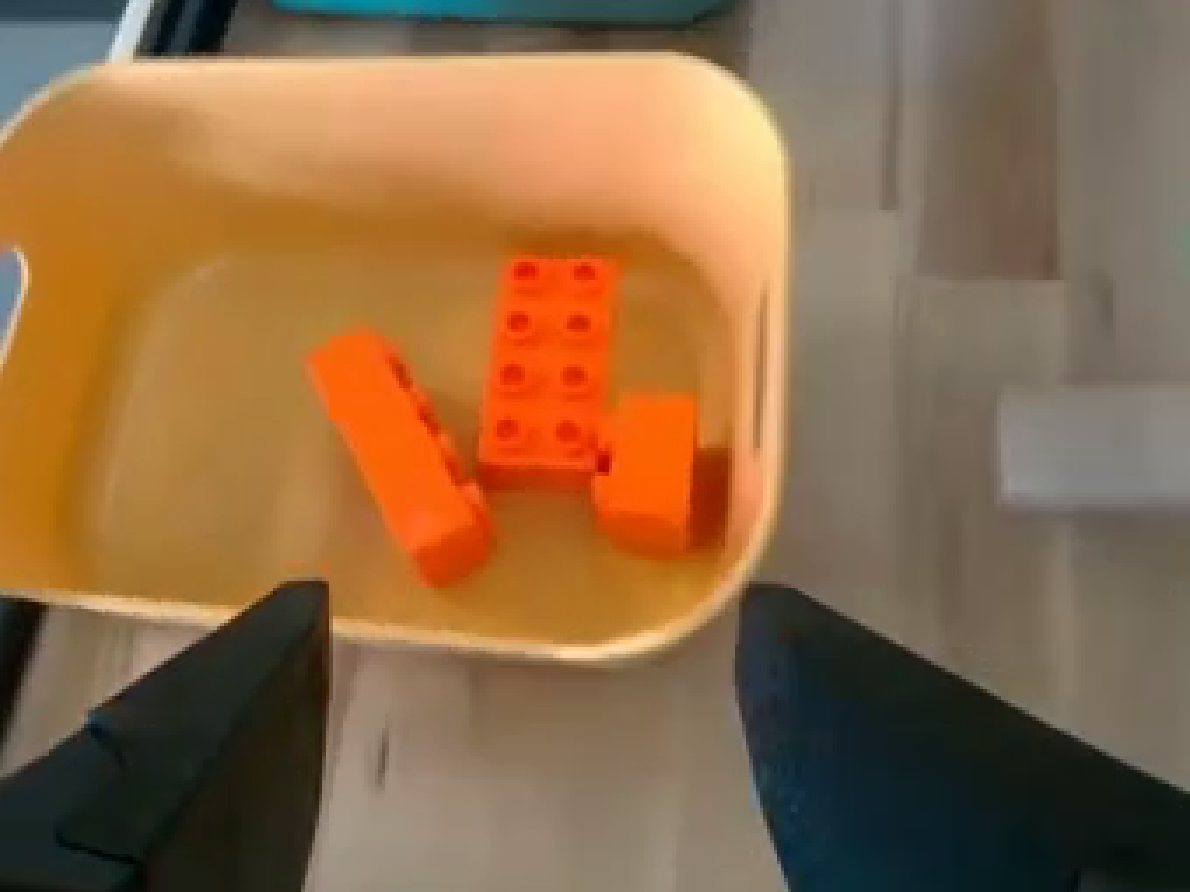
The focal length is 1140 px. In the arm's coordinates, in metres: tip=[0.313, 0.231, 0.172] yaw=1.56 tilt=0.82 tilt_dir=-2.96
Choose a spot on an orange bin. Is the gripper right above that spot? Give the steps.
Orange bin: at (369, 330)
Going straight down, the gripper lands at: (659, 853)
Gap right in the picture ~ -0.064 m
Gap up in the picture ~ 0.132 m
Picture right, in the arm's axes = (cos(yaw), sin(yaw)) = (cos(1.56), sin(1.56)) = (0.011, 1.000)
Picture up, in the arm's axes = (-sin(yaw), cos(yaw)) = (-1.000, 0.011)
Move = gap right * picture right + gap up * picture up = -0.064 * (0.011, 1.000) + 0.132 * (-1.000, 0.011) = (-0.133, -0.063) m
Goal = tip + move = (0.313, 0.231) + (-0.133, -0.063) = (0.180, 0.168) m
Distance to move = sqrt((-0.133)**2 + (-0.063)**2) = 0.147 m
Lined up (within 0.02 m)? 0.147 >= 0.02, so no
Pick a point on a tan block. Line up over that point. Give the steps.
Tan block: at (1132, 449)
Going straight down, the gripper lands at: (659, 853)
Gap right in the picture ~ 0.128 m
Gap up in the picture ~ 0.093 m
Picture right, in the arm's axes = (cos(yaw), sin(yaw)) = (cos(1.56), sin(1.56)) = (0.011, 1.000)
Picture up, in the arm's axes = (-sin(yaw), cos(yaw)) = (-1.000, 0.011)
Move = gap right * picture right + gap up * picture up = 0.128 * (0.011, 1.000) + 0.093 * (-1.000, 0.011) = (-0.092, 0.129) m
Goal = tip + move = (0.313, 0.231) + (-0.092, 0.129) = (0.221, 0.360) m
Distance to move = sqrt((-0.092)**2 + 0.129**2) = 0.158 m
Lined up to begin with (within 0.02 m)? 0.158 >= 0.02, so no
